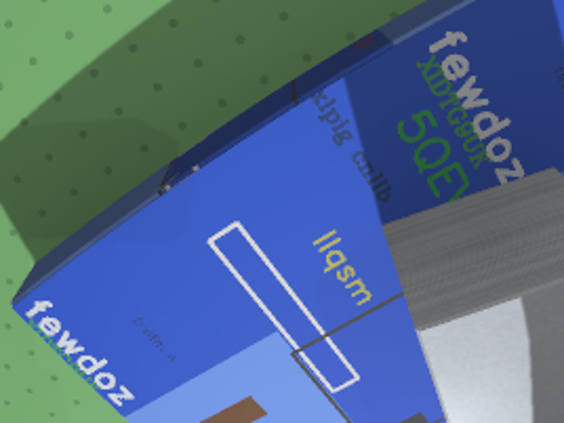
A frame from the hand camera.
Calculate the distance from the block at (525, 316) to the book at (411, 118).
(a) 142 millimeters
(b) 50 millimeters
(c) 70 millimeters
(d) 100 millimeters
b
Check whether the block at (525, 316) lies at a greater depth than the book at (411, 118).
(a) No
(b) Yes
a
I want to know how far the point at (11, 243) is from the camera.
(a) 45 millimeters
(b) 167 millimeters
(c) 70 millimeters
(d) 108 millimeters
b
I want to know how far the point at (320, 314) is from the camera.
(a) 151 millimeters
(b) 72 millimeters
a
